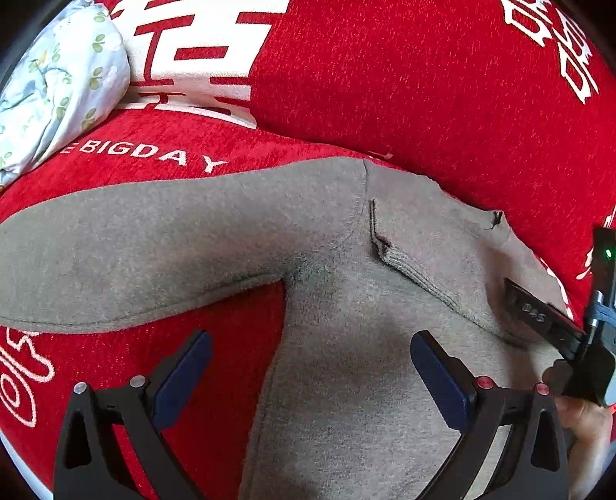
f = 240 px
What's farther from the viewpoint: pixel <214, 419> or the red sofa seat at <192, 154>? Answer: The red sofa seat at <192, 154>, I'd say.
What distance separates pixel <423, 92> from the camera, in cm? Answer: It's about 18.9 cm away.
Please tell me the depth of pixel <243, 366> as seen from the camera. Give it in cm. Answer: It's about 11.5 cm away.
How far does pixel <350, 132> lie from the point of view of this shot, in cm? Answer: Pixel <350, 132> sits about 26.1 cm away.
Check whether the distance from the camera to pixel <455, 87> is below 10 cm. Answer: No
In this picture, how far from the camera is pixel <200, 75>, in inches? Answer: Approximately 8.1 in.
